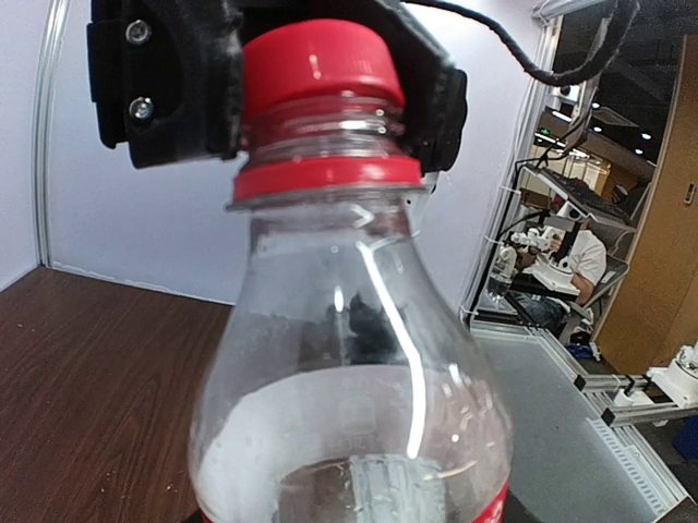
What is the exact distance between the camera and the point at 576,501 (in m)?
0.380

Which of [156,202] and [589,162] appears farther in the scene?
[589,162]

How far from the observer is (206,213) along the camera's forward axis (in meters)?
0.677

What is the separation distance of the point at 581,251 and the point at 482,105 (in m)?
1.215

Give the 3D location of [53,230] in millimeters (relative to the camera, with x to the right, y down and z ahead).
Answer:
(-712, -98, 650)

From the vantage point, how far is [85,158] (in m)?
0.604

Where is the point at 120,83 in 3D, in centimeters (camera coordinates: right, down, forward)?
(-7.5, -6.0, 8.9)

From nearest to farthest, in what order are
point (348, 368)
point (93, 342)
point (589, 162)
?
point (348, 368) → point (93, 342) → point (589, 162)

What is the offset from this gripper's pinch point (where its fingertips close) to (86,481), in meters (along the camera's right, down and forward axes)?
(-0.292, 0.170, 0.181)

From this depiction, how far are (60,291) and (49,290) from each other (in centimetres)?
2.6

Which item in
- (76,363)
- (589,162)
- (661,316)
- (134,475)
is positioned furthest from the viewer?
(589,162)

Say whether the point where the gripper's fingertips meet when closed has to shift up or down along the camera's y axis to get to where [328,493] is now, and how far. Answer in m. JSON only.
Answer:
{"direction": "up", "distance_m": 0.021}

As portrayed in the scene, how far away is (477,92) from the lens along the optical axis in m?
0.637

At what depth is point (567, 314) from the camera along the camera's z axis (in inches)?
50.92

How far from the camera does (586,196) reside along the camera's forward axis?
65.0 cm

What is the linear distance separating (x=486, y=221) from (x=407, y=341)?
746mm

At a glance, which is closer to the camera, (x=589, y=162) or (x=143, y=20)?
(x=143, y=20)

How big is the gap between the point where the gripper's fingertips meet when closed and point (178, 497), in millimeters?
336

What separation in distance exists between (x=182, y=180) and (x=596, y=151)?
430.3cm

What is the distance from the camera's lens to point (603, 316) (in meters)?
2.565

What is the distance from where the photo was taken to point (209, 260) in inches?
28.09

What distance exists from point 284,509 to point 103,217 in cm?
82.7

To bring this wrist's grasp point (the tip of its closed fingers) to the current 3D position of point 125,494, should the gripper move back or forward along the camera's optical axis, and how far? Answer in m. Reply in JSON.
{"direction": "forward", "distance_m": 0.188}

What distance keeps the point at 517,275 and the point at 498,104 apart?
2.513ft

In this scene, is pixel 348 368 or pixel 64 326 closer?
pixel 348 368

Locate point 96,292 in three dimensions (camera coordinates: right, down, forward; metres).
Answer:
(-0.520, 0.040, 0.601)

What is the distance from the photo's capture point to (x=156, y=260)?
0.702 meters
